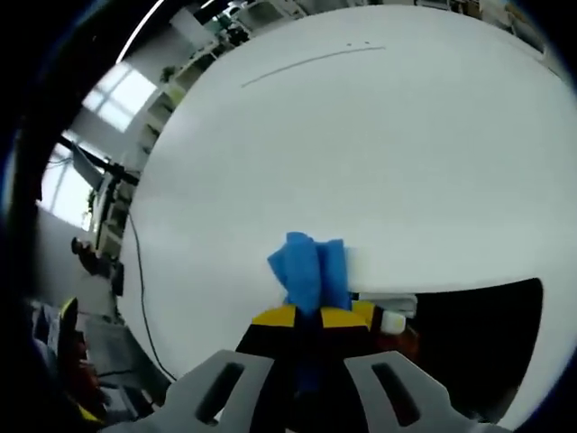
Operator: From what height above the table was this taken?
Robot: It's 14.2 cm up.
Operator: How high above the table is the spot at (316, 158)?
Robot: Its height is 0.0 cm.
